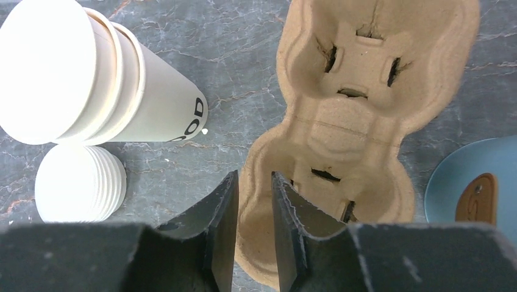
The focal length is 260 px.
How far do the arm's fingertips sit from the crooked lid at pixel column 47, row 39? Tell me briefly. Answer: Something like 5.7 inches.
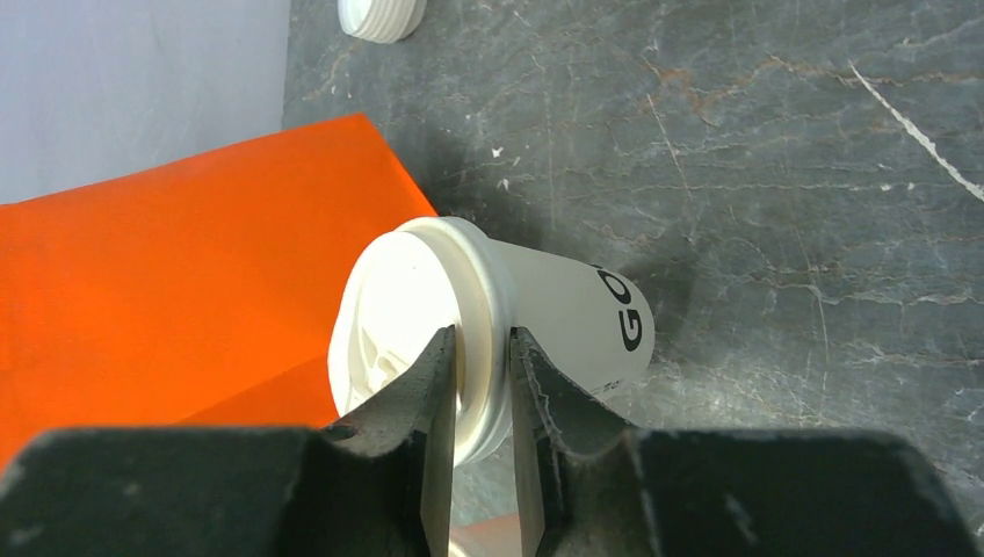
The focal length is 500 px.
How far do the arm's fingertips sit from the orange paper bag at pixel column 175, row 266? Tell me briefly. Answer: Something like 8.4 inches.
